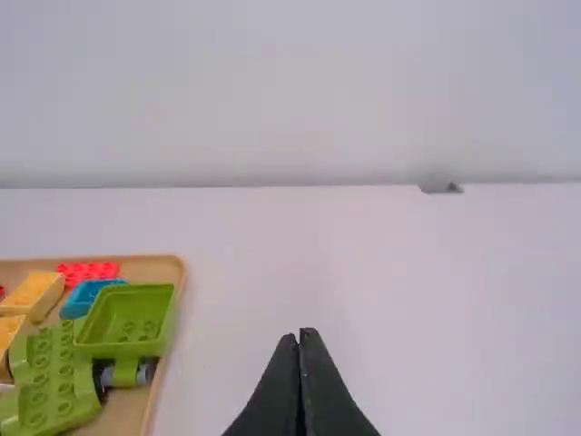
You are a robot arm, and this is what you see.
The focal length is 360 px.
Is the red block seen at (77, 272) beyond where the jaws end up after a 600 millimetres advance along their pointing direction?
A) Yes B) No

B

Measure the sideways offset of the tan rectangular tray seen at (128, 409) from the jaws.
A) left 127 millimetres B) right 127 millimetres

A

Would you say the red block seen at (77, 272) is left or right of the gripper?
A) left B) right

A

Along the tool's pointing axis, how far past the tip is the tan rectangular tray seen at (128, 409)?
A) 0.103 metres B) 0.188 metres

A

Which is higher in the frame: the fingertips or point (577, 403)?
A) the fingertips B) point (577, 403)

A

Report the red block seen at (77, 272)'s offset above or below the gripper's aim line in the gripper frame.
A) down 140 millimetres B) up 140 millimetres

A

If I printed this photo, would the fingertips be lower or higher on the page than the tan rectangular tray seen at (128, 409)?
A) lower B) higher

B

